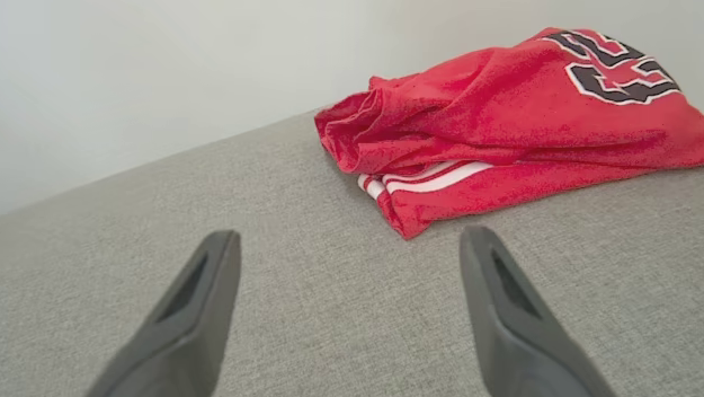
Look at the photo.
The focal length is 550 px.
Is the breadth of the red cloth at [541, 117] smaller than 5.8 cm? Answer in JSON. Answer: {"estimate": false}
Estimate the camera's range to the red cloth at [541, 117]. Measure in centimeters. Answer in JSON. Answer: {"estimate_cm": 29.0}
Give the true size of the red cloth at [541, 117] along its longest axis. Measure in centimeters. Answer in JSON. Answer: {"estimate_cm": 19.6}
